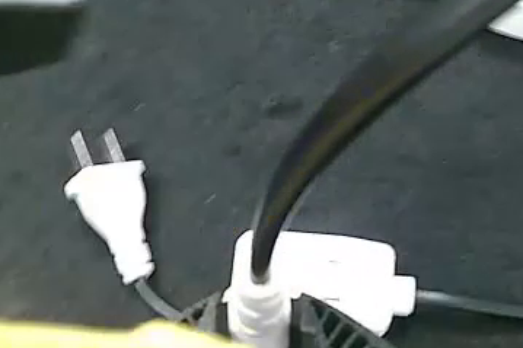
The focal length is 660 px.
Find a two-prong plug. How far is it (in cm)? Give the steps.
Position in the image: (108, 191)
Endpoints: (79, 209), (144, 203)
Size in the image = sqrt((144 - 79)^2 + (209 - 203)^2) = 65 px
Actual size: about 2.1 cm
Distance from the camera = focal length * actual size / size in the image = 660 * 2.1 / 65 = 21.3 cm
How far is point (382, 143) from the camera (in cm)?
23.9
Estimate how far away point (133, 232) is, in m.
0.22
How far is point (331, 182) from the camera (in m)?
0.23
